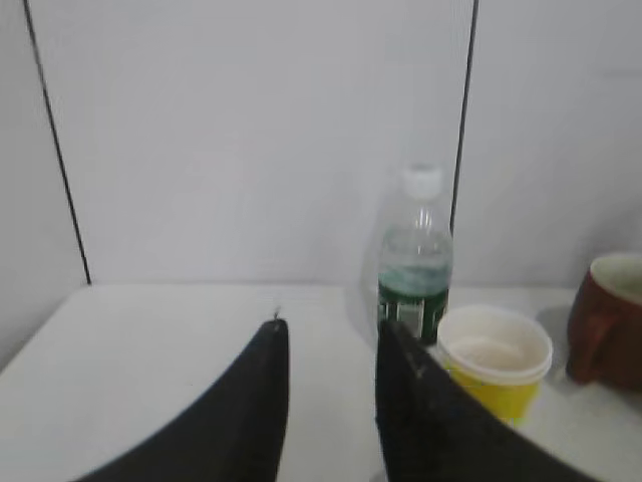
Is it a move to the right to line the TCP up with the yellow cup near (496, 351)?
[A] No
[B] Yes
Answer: [B] Yes
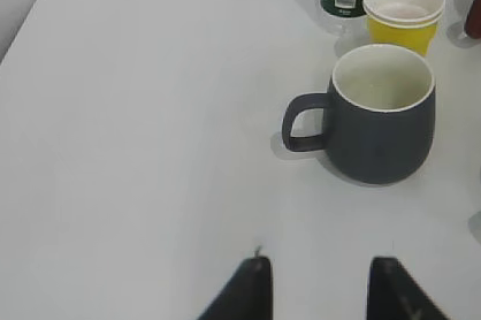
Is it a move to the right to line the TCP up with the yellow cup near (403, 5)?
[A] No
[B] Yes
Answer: [B] Yes
